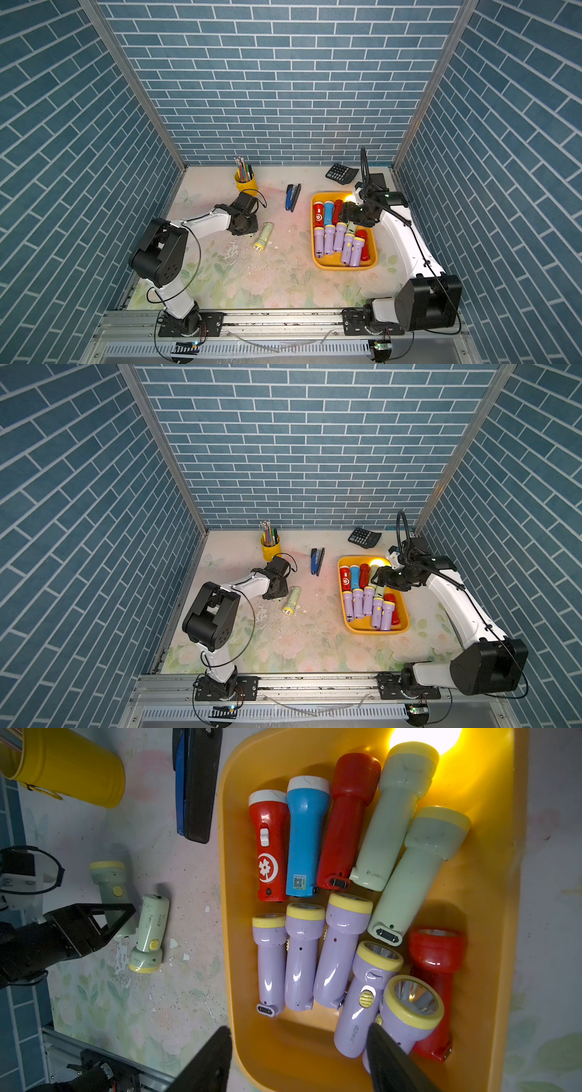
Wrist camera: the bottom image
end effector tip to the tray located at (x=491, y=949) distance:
17 centimeters.
